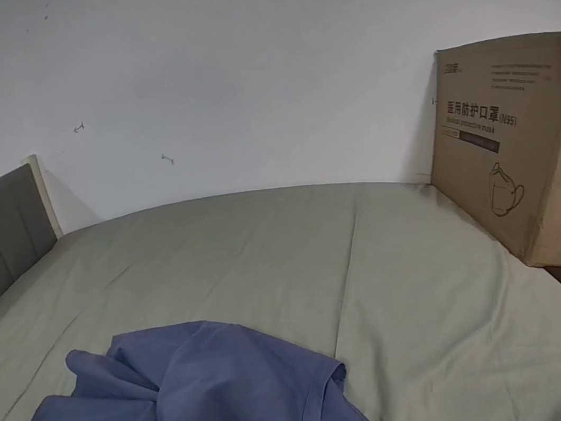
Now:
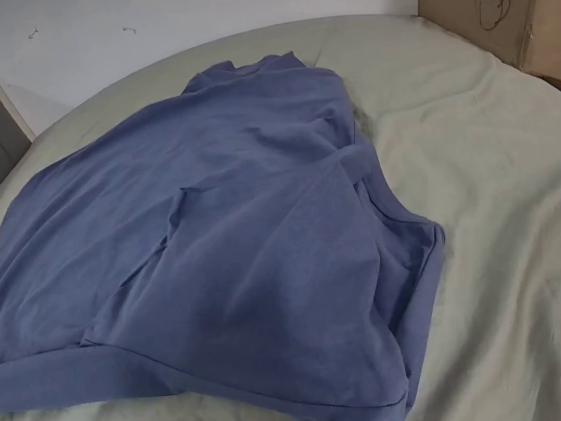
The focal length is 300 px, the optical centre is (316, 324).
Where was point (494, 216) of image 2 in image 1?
out of view
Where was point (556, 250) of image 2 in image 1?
out of view
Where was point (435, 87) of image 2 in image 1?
[456, 317]
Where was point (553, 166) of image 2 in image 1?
[552, 410]
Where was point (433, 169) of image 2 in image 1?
out of view
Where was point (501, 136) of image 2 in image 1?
[511, 383]
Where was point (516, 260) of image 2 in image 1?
out of view
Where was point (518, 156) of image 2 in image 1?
[523, 407]
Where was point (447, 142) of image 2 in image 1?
[466, 403]
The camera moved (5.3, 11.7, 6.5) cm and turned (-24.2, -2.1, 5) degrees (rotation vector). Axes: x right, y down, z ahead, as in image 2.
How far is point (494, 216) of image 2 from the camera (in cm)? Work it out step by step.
Match in image 1: out of view, so can't triangulate
Estimated depth ≈ 19.0 cm
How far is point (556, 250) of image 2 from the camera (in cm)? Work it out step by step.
Match in image 1: out of view, so can't triangulate
Estimated depth ≈ 17.2 cm
